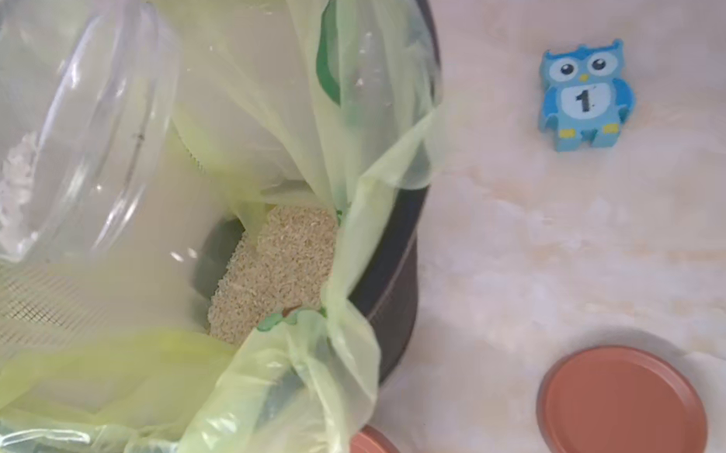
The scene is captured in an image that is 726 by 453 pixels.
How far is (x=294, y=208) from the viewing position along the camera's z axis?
426 mm

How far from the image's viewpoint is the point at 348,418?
0.453 ft

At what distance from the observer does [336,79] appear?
25.2 cm

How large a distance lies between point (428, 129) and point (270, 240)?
0.939 feet

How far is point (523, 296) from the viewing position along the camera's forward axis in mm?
411

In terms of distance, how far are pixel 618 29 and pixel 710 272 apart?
177 millimetres

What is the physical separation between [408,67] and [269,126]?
0.164m

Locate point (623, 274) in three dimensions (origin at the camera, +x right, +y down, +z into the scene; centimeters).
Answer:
(16.4, 3.3, 40.6)

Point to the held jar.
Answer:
[37,95]

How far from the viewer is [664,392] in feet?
1.192

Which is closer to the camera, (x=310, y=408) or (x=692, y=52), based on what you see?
(x=310, y=408)

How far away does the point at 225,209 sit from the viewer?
41.2 cm

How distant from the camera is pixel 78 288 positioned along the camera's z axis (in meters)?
0.268

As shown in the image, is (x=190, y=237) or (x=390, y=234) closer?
(x=390, y=234)

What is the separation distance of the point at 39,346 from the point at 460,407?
11.36 inches

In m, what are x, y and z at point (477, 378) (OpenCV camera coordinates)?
(0.075, 0.101, 0.396)

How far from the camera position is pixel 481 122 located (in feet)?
1.501

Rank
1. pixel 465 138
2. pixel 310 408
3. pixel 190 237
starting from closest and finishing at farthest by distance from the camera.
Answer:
pixel 310 408 → pixel 190 237 → pixel 465 138
